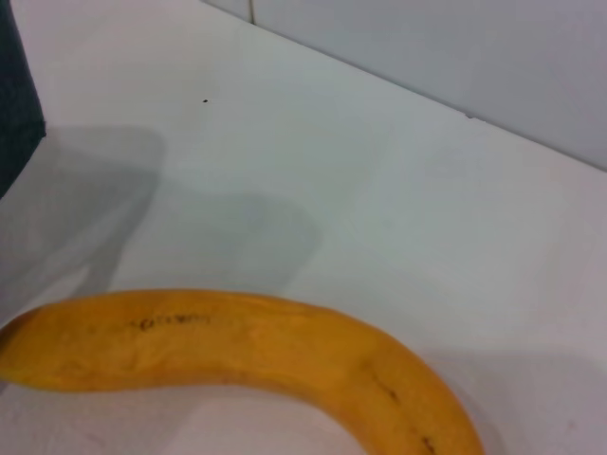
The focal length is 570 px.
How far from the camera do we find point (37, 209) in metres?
0.271

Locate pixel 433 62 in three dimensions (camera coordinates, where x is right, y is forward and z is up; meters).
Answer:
(0.064, 0.297, 0.086)

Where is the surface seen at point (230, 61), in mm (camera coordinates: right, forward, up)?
(-46, 336, 98)

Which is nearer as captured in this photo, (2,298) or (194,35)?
(2,298)

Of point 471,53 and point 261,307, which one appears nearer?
point 261,307

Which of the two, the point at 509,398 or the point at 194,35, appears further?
the point at 194,35

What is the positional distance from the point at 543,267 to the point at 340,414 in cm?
11.5

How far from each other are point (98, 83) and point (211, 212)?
0.375 feet

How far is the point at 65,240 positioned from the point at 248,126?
4.22 inches

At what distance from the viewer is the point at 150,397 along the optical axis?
21.9 cm

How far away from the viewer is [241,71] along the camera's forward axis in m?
0.330

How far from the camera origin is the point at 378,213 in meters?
0.272

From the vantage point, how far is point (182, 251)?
10.18 inches

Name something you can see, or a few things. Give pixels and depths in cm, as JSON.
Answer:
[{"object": "banana", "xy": [238, 345], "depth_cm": 20.8}]

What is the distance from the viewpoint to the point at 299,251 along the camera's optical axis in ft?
0.851

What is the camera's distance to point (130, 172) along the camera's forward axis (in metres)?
0.286

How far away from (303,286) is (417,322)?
5.1 cm

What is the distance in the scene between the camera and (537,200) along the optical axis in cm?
27.8
